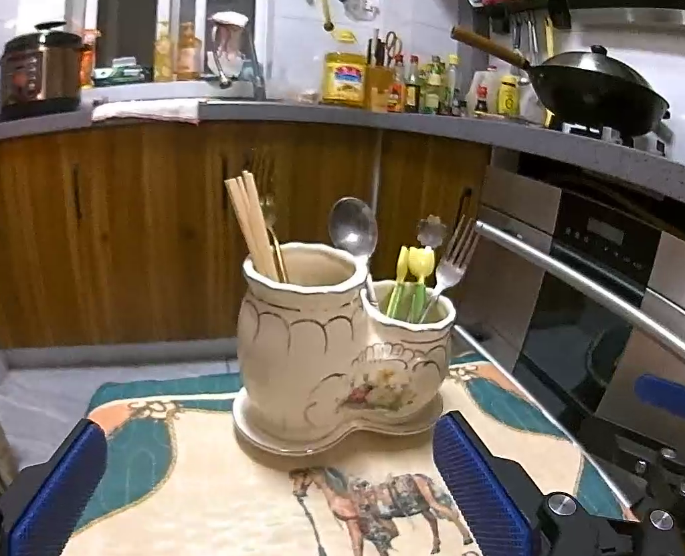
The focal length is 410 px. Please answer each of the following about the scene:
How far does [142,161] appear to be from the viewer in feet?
3.089

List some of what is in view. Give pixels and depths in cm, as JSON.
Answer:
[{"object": "cream ceramic double utensil holder", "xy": [338, 359], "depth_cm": 26.7}, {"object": "steel fork", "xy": [458, 256], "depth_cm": 36.7}, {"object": "steel spoon", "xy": [352, 229], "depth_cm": 32.7}]

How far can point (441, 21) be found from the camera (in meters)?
1.351

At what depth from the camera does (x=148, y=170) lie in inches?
37.64

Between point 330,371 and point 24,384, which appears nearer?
point 330,371

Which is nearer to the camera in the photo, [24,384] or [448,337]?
[448,337]

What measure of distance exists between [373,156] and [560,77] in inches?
23.49

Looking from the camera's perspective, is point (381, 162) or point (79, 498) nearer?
point (79, 498)

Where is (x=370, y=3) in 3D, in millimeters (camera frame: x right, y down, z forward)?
(166, -1152, 1455)

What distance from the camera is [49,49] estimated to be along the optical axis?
80.5 cm

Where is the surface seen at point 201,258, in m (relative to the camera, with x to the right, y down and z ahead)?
(-0.389, -0.058, 1.099)

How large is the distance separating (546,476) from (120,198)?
42.23 inches

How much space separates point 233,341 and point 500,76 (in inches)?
51.21

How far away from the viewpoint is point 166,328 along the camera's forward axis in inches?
45.04

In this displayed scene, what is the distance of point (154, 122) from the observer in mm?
916

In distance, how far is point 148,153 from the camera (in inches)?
36.97

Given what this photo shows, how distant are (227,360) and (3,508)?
1.267 m

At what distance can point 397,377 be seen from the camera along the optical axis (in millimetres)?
298
